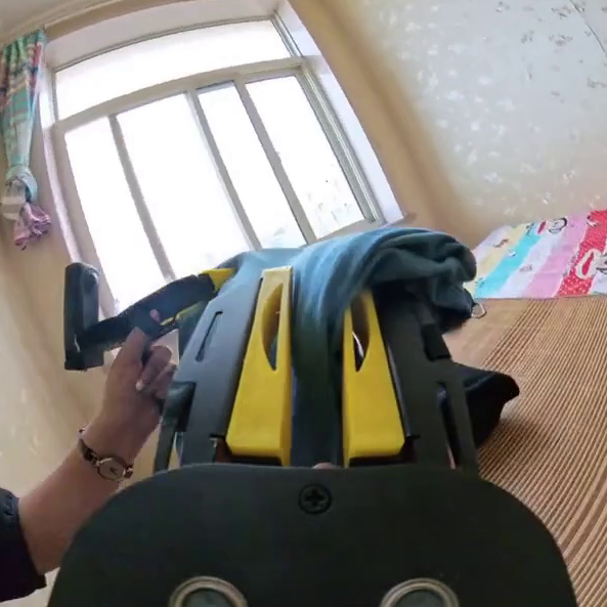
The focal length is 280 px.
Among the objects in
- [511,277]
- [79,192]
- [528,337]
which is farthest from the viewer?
[79,192]

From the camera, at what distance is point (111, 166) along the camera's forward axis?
1.353 meters

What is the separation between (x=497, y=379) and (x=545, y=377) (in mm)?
159

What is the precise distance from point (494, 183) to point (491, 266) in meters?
0.654

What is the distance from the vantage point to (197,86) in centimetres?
148.3

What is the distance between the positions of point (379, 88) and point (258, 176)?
1.094 metres

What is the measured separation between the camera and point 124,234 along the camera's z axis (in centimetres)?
139.5

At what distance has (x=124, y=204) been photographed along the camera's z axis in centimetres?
139.1

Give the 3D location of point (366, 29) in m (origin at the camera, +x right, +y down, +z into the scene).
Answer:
(0.427, -1.887, 1.379)

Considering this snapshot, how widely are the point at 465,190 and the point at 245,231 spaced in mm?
1380

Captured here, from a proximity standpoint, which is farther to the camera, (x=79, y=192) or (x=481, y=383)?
(x=79, y=192)

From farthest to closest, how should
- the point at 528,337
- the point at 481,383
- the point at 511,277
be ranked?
the point at 511,277 > the point at 528,337 > the point at 481,383

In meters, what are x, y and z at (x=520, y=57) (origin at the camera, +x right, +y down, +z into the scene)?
(1.034, -1.144, 0.784)

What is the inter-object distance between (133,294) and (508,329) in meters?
1.655

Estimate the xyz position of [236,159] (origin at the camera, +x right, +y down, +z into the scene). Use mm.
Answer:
(-424, -892, 1619)

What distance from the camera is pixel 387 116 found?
1.676 meters

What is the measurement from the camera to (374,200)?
1.870 m

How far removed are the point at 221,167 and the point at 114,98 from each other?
91.5 cm

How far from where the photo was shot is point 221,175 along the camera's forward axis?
5.162 ft

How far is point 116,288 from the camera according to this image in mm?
1371

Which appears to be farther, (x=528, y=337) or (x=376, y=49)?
(x=376, y=49)

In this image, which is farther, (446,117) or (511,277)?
(446,117)

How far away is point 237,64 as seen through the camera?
155.1 cm
